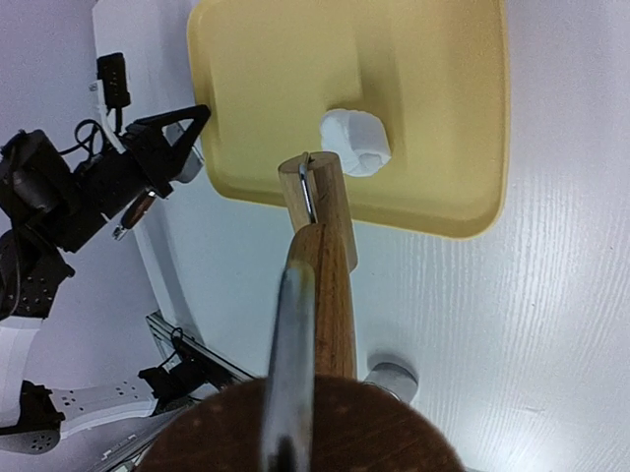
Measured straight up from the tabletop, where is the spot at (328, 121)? 1 inch.
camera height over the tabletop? 9 inches.
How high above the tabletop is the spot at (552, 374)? 0 inches.
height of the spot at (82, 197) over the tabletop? 6 inches.
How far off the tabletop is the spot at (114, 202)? 5 inches.
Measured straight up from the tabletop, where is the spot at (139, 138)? 4 inches.
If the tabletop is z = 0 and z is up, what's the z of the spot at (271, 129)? 0 inches.
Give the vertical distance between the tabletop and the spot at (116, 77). 4 inches.
